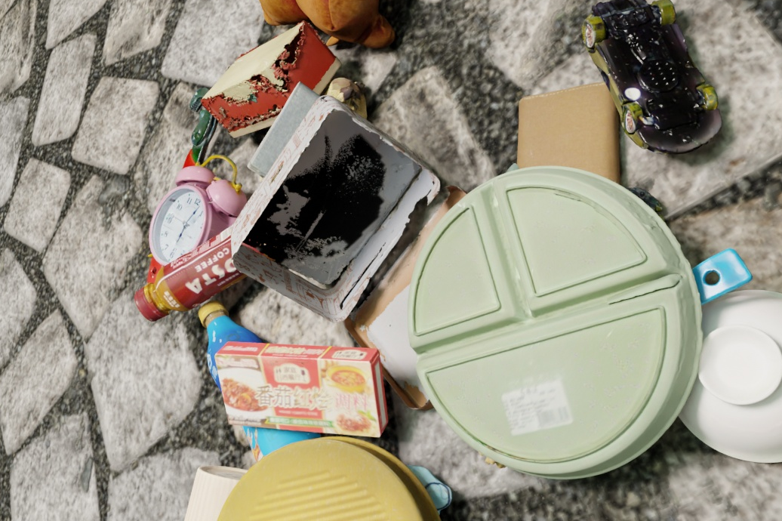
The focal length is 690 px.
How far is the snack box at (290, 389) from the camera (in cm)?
61.9
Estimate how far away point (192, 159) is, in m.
0.90
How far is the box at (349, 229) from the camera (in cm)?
64.4
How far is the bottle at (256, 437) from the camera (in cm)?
72.1
